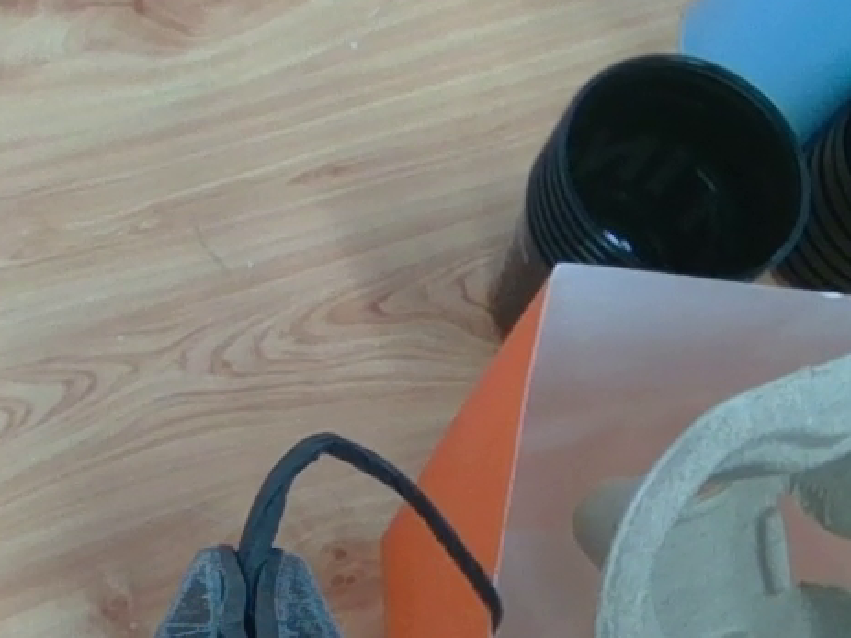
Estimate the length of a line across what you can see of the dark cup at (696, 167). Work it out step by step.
True span ≈ 9.7 cm
Edge pixels: (527, 204), (796, 146)
Span in the image = sqrt((796 - 527)^2 + (204 - 146)^2) = 275 px
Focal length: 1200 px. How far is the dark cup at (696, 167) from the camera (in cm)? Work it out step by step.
Distance from the camera = focal length * true span / span in the image = 1200 * 9.7 / 275 = 42.3 cm
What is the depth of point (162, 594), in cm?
47.5
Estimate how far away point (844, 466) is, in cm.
23.4
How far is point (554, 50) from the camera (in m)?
0.567
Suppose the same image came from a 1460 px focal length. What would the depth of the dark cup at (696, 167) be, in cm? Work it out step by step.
Distance from the camera = focal length * true span / span in the image = 1460 * 9.7 / 275 = 51.5 cm
